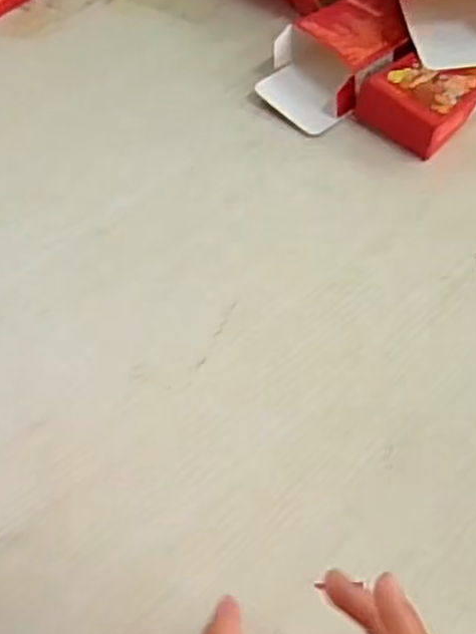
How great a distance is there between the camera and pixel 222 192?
56.6 centimetres

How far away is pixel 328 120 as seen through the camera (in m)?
0.61

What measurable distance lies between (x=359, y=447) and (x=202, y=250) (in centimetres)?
17.2

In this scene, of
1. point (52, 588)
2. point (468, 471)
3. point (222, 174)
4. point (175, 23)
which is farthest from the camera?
point (175, 23)

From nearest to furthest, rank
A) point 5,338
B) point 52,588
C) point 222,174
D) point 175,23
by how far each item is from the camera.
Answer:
point 52,588 → point 5,338 → point 222,174 → point 175,23

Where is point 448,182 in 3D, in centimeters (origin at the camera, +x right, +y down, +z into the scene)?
(15.5, -10.0, 57.9)

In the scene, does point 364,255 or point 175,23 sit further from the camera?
point 175,23

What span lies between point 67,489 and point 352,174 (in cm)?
31.0

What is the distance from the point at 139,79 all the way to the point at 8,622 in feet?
1.42

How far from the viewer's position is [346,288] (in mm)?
522

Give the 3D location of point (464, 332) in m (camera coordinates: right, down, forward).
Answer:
(0.144, 0.009, 0.506)

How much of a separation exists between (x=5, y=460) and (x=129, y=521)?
0.08 meters

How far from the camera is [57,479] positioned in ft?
1.44

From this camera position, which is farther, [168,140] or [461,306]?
[168,140]

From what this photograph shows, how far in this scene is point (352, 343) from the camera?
0.50 metres

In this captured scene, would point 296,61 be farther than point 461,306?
Yes

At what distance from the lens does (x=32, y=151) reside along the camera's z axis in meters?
0.59

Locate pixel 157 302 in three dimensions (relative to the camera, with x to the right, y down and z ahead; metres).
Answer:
(-0.053, -0.010, 0.506)

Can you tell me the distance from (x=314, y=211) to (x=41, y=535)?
0.29 meters

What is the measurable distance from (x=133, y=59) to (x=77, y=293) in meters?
0.25

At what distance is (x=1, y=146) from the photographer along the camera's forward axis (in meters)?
0.60

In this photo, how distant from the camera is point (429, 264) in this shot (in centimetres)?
53.6

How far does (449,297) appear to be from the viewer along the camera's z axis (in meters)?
0.52
